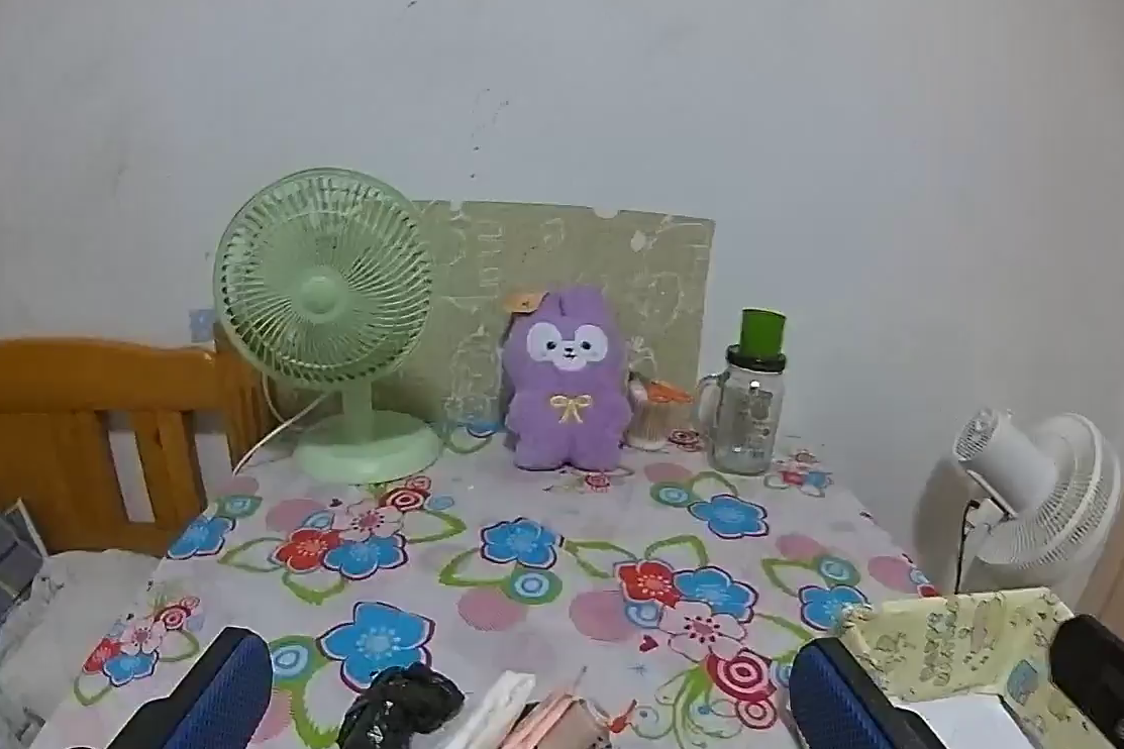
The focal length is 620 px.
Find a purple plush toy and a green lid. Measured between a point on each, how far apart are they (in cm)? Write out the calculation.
Purple plush toy: pixel (564, 353), depth ≈ 68.8 cm
Green lid: pixel (760, 326), depth ≈ 64.5 cm
Gap across the image ≈ 21.9 cm
Depth gap = 68.8 − 64.5 = 4.3 cm
Total distance = √(gap across the image² + depth gap²) = √(21.9² + 4.3²) = 22.3 cm
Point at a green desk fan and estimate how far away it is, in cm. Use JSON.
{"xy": [322, 266], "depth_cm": 50.9}
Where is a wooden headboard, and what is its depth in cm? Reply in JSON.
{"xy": [25, 408], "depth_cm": 74.3}
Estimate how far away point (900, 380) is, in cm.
80.8
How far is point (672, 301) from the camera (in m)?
0.764
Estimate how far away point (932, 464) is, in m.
0.865
